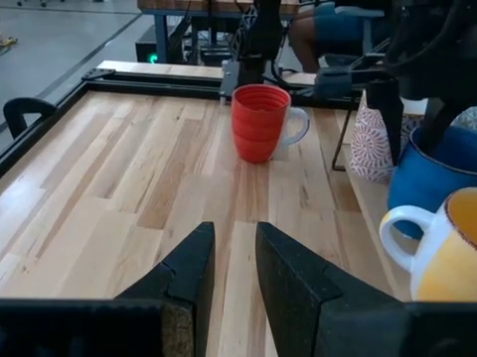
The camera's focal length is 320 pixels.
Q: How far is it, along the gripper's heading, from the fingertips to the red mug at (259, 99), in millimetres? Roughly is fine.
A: 415
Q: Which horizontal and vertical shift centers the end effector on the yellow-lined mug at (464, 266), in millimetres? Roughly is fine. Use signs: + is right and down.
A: +166, +75
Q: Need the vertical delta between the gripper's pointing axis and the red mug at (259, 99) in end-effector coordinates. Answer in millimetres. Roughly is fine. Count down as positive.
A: -4
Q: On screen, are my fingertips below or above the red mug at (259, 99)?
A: below
